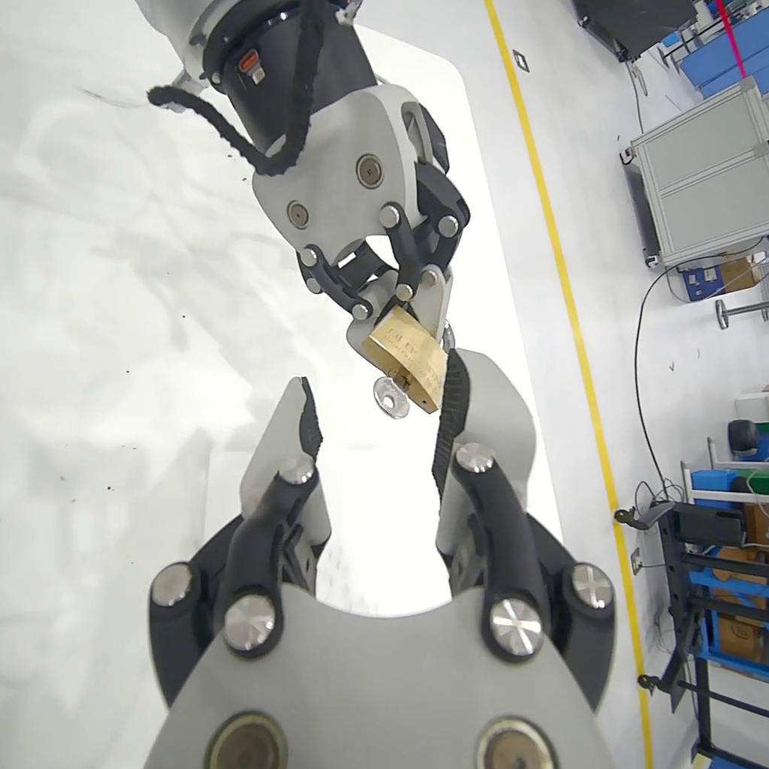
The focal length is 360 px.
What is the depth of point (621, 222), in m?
2.49
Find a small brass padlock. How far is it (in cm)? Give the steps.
Location: (407, 353)
Endpoints: (395, 379), (434, 338)
Span in pixels = sqrt((434 - 395)^2 + (379 - 338)^2) = 57 px
Physical span: about 2.7 cm
Depth = focal length * physical span / span in pixels = 360 * 2.7 / 57 = 17.1 cm
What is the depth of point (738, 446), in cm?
311.5
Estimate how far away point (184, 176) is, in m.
0.30
